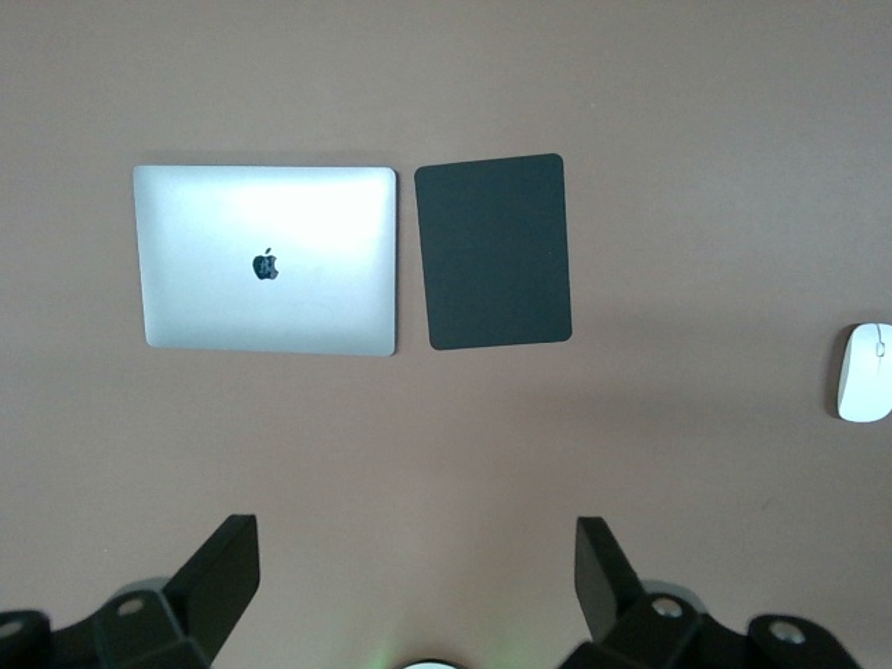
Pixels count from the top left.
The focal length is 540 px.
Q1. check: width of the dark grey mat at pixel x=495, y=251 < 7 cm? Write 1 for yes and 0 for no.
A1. 0

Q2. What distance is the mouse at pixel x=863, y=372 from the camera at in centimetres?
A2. 58.9 cm.

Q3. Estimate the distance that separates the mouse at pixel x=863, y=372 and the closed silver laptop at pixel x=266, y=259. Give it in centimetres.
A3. 67.9 cm.

